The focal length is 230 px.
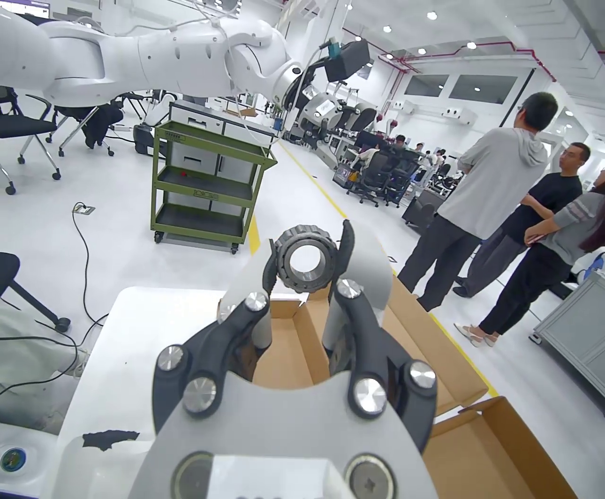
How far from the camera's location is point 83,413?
335mm

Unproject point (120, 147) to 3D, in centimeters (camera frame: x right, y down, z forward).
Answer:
(-213.2, -114.1, 268.5)

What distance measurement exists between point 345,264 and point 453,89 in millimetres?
7683

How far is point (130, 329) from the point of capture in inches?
18.66

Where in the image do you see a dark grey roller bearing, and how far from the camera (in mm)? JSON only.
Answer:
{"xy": [306, 277], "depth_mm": 126}

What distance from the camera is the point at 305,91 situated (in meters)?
0.356

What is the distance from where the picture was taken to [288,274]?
0.122 m

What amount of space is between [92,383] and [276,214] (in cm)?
221.5

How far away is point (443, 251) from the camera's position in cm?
150.1

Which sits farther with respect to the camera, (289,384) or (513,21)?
(513,21)

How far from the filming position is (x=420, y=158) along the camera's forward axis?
426.9 centimetres

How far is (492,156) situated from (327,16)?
4900 mm

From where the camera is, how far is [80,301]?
1062mm

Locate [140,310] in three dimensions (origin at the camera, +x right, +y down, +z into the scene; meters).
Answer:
(-0.359, 0.163, 0.517)

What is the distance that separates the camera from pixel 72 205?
62.71 inches

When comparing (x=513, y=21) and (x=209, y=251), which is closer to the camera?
(x=209, y=251)

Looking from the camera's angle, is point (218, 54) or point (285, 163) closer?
point (218, 54)

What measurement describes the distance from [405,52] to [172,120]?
23.474 ft
